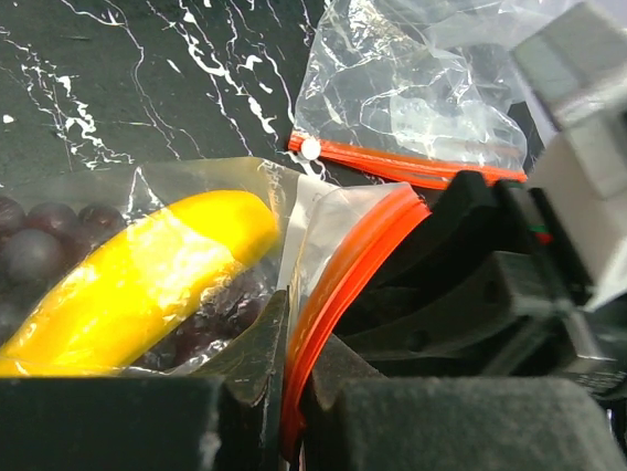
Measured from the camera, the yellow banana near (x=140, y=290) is 17.2 centimeters away.
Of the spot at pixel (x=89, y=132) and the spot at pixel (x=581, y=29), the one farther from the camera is the spot at pixel (x=89, y=132).
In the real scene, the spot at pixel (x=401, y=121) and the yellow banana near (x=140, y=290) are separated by 26.4 centimeters, point to point.
